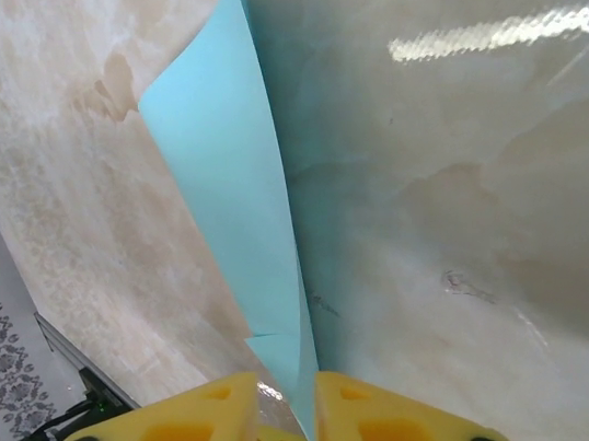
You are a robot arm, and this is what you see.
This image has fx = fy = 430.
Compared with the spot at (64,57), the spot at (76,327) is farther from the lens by 25.6 centimetres.
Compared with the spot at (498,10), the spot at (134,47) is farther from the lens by 8.7 centimetres.
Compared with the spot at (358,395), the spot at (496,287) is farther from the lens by 2.0 centimetres.
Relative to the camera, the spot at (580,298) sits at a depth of 8.6 centimetres.
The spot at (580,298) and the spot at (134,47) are 16.4 centimetres apart.
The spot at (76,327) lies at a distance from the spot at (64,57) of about 34.9 centimetres.
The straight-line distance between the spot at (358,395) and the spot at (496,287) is 4.3 centimetres.
